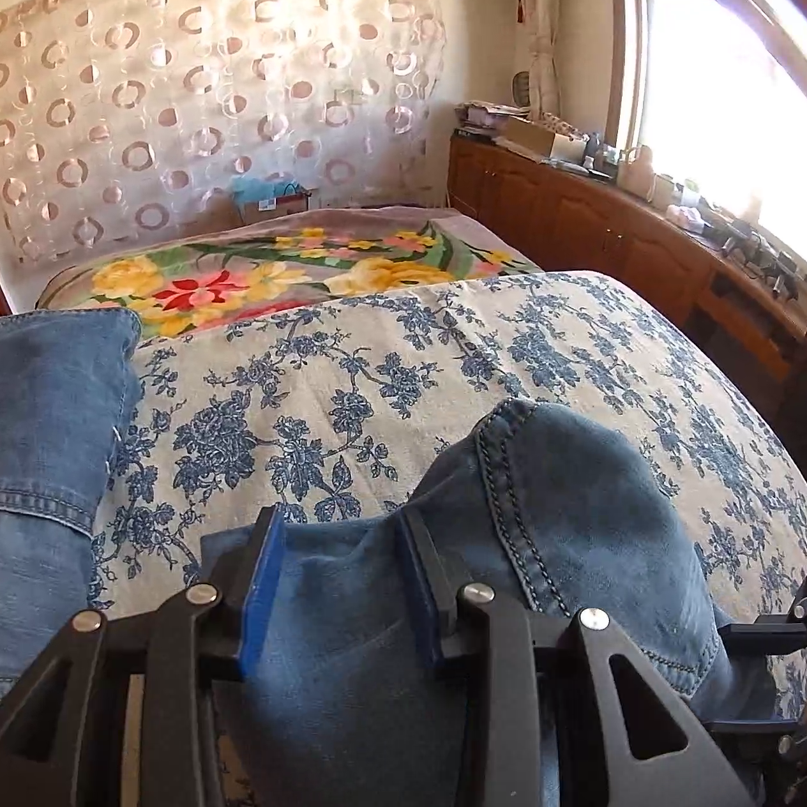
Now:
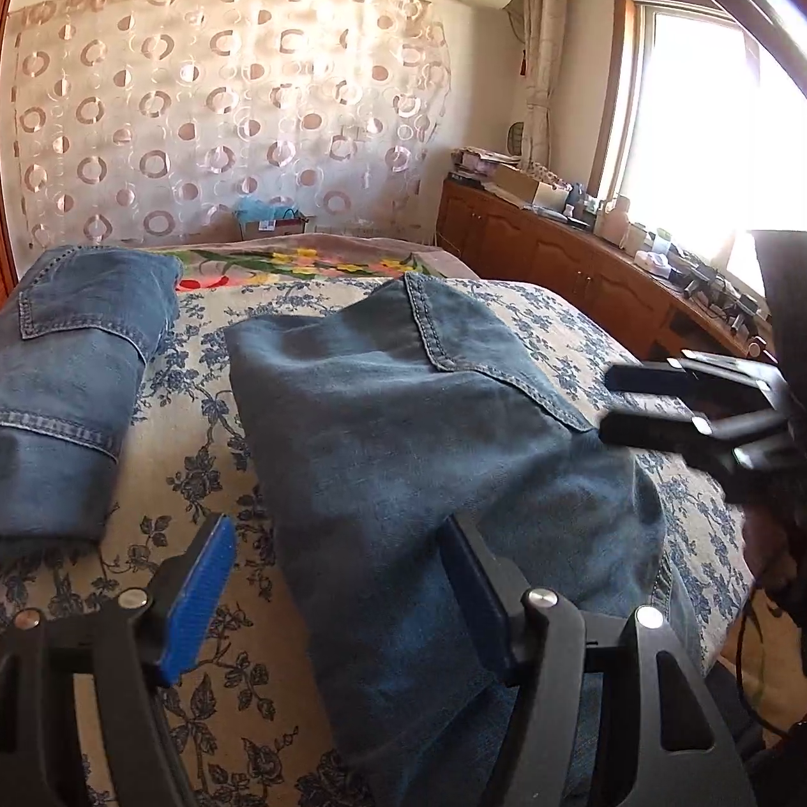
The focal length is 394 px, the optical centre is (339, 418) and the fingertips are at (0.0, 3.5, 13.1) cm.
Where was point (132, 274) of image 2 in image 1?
[49, 373]
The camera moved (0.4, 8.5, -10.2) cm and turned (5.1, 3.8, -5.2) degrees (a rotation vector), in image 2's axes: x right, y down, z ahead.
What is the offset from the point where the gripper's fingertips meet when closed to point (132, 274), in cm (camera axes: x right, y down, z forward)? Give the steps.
Same point in image 1: (49, 373)
Lens distortion: too large to triangulate
Depth by eye ≈ 24.5 cm
Right of the camera ≈ -15.2 cm
Down from the camera ≈ -10.6 cm
Offset = (right, down, depth) - fingertips = (-15.2, -10.6, 24.5) - (0.0, 3.5, 13.1) = (-15.2, -14.1, 11.4) cm
Would the fingertips close on that exact spot? no
